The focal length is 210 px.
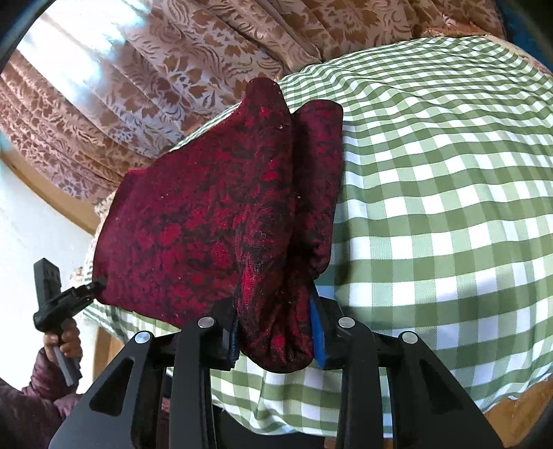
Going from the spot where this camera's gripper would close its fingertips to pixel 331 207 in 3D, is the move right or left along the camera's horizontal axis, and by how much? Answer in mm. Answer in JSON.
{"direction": "right", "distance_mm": 33}

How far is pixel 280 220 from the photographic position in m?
0.097

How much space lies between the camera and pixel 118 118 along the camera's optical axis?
0.480 m

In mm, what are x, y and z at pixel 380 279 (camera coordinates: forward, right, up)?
(119, 64, -31)

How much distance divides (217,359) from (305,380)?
0.256ft

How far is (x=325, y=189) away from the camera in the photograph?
13.3cm

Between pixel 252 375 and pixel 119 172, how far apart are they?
0.948 meters

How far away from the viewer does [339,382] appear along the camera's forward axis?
100 millimetres

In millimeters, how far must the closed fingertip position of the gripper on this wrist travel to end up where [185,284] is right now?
73

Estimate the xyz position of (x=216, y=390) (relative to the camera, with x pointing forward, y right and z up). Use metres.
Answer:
(0.145, -0.054, -0.143)

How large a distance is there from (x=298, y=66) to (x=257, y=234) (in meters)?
0.485

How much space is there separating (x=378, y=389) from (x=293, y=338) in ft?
0.162

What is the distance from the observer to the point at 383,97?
0.206 metres

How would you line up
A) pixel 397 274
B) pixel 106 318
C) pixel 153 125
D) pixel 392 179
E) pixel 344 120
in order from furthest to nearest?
pixel 153 125
pixel 106 318
pixel 344 120
pixel 392 179
pixel 397 274

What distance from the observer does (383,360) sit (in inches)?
2.40

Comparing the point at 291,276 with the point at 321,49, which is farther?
the point at 321,49

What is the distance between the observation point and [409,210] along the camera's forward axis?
126 millimetres

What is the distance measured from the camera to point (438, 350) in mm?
80

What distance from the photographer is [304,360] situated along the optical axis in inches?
3.29

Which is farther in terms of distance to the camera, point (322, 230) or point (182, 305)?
point (182, 305)

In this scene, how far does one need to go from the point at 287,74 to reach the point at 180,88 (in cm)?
29.9

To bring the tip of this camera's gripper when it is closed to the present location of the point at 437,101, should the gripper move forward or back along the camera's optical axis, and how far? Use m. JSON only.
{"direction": "forward", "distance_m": 0.030}

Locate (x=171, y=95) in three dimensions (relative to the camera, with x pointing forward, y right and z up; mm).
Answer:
(491, -320, 406)

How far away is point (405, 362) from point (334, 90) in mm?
355

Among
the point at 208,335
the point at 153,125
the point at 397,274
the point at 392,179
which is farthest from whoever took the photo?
the point at 153,125

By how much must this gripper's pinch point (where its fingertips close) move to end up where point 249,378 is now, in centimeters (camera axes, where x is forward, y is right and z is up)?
(0.7, -2.3, -8.0)

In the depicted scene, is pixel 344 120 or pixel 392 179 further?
pixel 344 120
